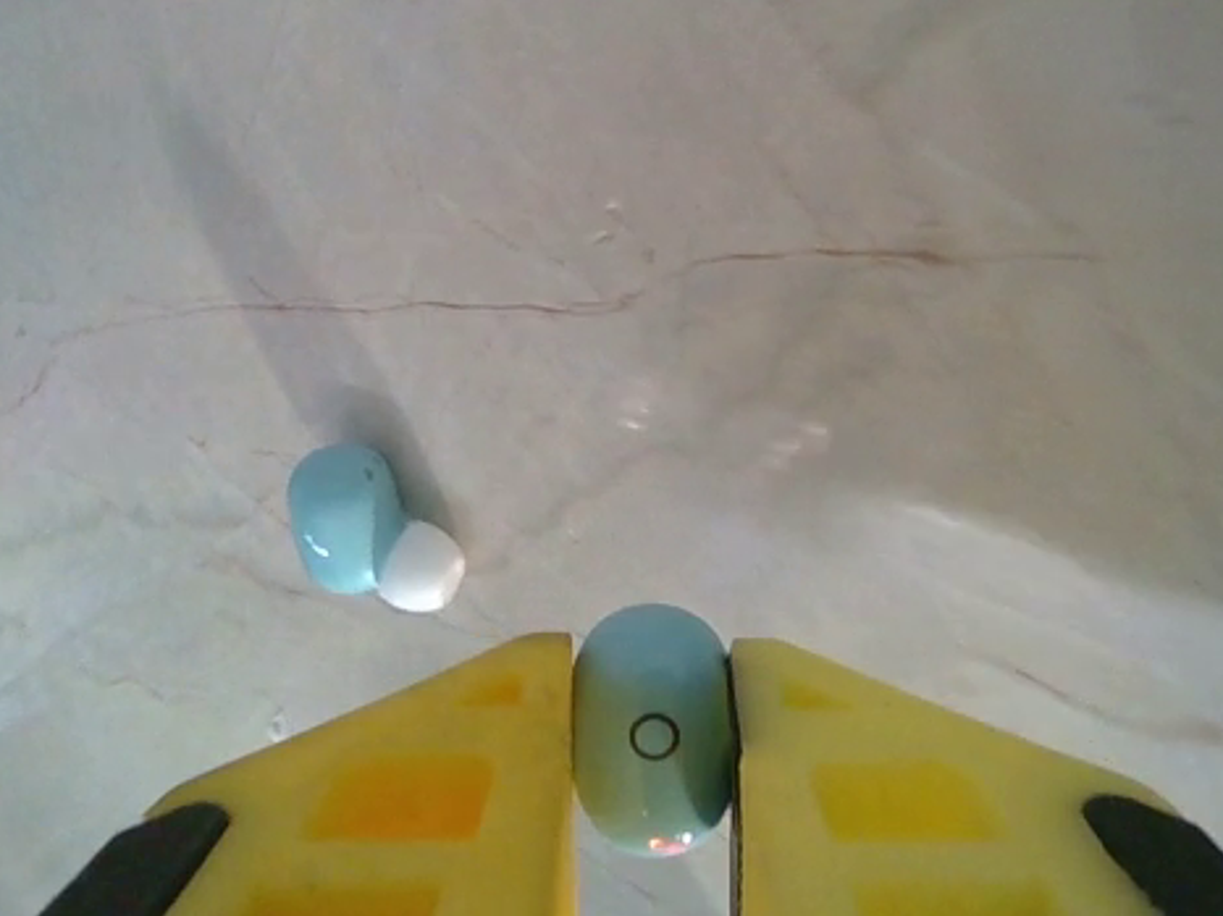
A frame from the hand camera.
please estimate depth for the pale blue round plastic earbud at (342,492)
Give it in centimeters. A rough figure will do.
I'd say 14 cm.
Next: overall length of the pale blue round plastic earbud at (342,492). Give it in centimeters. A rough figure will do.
around 2 cm
